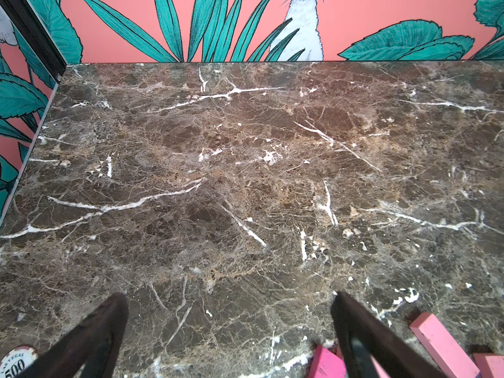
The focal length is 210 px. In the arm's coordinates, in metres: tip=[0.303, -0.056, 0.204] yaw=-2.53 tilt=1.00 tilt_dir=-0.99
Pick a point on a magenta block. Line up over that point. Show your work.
Magenta block: at (327, 364)
Going straight down, the gripper lands at: (220, 311)
Error right in the picture ≈ 0.116 m
Error up in the picture ≈ -0.047 m
Picture right, in the arm's axes = (cos(yaw), sin(yaw)) = (cos(-2.53), sin(-2.53)) = (-0.819, -0.574)
Picture up, in the arm's axes = (-sin(yaw), cos(yaw)) = (0.574, -0.819)
Move = error right · picture right + error up · picture up = 0.116 · (-0.819, -0.574) + (-0.047) · (0.574, -0.819) = (-0.122, -0.028) m
Target = tip + move = (0.303, -0.056) + (-0.122, -0.028) = (0.181, -0.084) m
Distance to move = √((-0.122)² + (-0.028)²) = 0.125 m
Already lined up (within 0.02 m)? 0.125 ≥ 0.02, so no
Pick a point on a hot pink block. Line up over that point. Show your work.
Hot pink block: at (438, 341)
Going straight down, the gripper lands at: (220, 311)
Error right in the picture ≈ 0.251 m
Error up in the picture ≈ -0.030 m
Picture right, in the arm's axes = (cos(yaw), sin(yaw)) = (cos(-2.53), sin(-2.53)) = (-0.819, -0.574)
Picture up, in the arm's axes = (-sin(yaw), cos(yaw)) = (0.574, -0.819)
Move = error right · picture right + error up · picture up = 0.251 · (-0.819, -0.574) + (-0.030) · (0.574, -0.819) = (-0.223, -0.120) m
Target = tip + move = (0.303, -0.056) + (-0.223, -0.120) = (0.080, -0.176) m
Distance to move = √((-0.223)² + (-0.120)²) = 0.253 m
Already lined up (within 0.02 m)? 0.253 ≥ 0.02, so no
